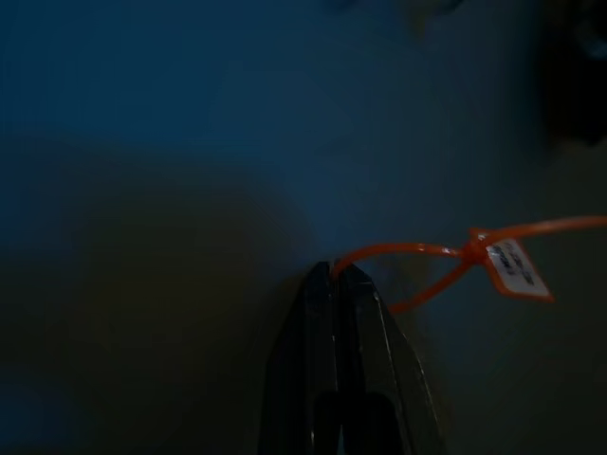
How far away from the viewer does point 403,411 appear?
0.062 meters

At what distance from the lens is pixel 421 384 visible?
6.7cm

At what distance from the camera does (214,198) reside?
3.54 inches

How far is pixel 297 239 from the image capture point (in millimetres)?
104

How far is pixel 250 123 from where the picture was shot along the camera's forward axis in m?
0.092

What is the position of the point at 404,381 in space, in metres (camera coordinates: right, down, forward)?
(0.018, 0.027, 0.067)

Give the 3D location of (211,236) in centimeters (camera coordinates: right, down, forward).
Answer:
(-2.2, 0.2, 9.1)

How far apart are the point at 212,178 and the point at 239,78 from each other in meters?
0.025

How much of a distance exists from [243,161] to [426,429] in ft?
0.222

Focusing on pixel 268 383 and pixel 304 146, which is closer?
pixel 268 383

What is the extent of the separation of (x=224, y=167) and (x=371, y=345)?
0.052 m

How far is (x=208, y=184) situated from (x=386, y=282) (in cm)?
6.5

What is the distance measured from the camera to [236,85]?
89mm

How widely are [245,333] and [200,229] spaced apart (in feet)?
0.098

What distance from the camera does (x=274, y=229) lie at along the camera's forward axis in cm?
10.0

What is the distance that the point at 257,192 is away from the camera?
0.096 meters

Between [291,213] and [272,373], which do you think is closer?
[272,373]

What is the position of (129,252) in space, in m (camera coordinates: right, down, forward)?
(-0.038, 0.005, 0.082)

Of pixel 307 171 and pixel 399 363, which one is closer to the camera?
pixel 399 363

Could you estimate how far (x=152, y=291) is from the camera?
3.35 inches

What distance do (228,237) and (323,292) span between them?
0.089ft
